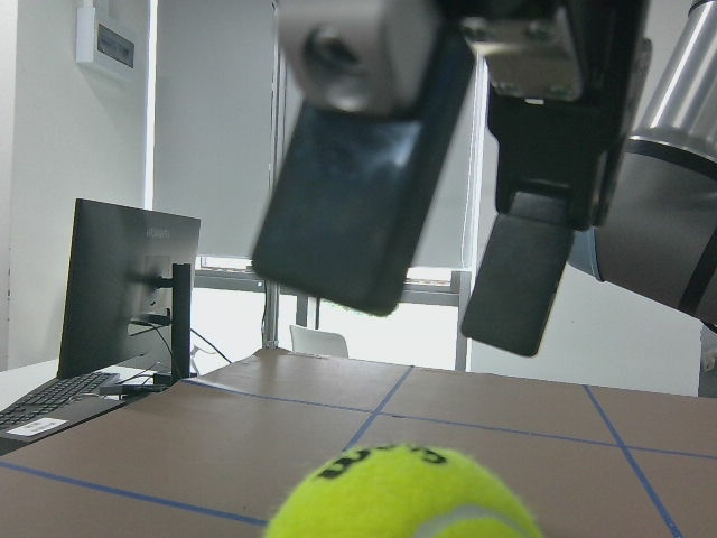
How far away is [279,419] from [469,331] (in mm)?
715

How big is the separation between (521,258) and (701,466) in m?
0.769

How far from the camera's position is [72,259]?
2.874 ft

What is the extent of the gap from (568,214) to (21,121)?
241.8cm

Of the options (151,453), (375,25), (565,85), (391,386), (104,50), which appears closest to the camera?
(375,25)

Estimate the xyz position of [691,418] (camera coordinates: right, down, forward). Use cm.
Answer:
(63.1, 27.9, 98.0)

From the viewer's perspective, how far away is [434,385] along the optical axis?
1122 mm

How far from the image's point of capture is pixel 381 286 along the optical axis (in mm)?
86

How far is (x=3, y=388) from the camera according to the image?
1234 millimetres

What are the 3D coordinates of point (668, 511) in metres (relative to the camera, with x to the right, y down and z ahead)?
(0.365, 0.283, 0.609)

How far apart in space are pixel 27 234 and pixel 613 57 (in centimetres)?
244.3

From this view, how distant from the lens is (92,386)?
4.034ft

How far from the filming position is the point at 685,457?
779 mm

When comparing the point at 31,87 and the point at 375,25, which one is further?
the point at 31,87

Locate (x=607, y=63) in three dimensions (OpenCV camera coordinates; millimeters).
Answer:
(59, -49, 123)

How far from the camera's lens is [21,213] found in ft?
6.825

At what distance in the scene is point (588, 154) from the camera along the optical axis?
148mm

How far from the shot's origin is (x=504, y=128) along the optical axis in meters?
0.160

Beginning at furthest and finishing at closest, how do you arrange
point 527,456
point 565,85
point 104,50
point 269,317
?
point 104,50 > point 269,317 > point 527,456 > point 565,85

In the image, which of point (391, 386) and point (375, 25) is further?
point (391, 386)

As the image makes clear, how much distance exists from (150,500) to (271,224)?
58.0 cm

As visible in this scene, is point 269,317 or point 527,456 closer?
point 527,456

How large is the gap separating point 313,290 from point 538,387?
45.72 inches
